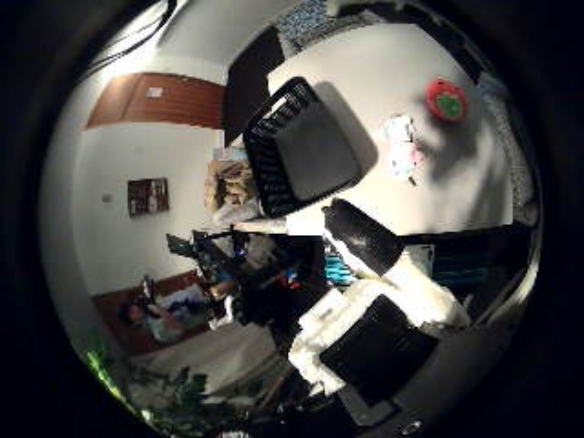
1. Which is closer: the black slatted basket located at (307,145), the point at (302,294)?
The black slatted basket located at (307,145).
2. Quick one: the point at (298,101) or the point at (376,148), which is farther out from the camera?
The point at (298,101).
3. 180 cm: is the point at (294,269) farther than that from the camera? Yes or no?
No.
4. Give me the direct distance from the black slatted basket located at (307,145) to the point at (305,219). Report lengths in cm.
26 cm.
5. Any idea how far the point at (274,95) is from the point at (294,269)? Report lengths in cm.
120 cm.
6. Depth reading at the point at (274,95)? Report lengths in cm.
33 cm.
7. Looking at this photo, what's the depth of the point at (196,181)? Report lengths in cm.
207 cm.
